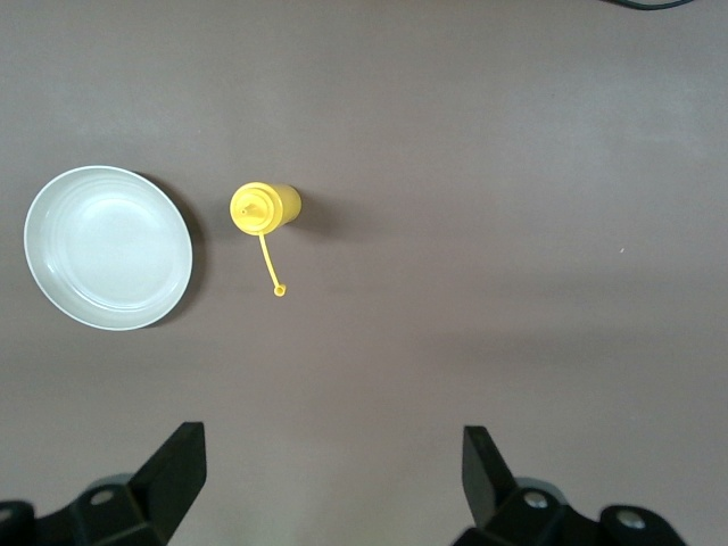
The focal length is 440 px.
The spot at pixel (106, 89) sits 50.6 centimeters from the camera.
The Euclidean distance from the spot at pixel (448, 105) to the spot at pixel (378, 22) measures 12.1 centimeters.
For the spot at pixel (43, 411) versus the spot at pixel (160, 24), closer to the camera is the spot at pixel (160, 24).
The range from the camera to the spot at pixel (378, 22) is 49.0 centimeters.
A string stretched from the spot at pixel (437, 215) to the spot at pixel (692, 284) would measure 33.7 centimeters.
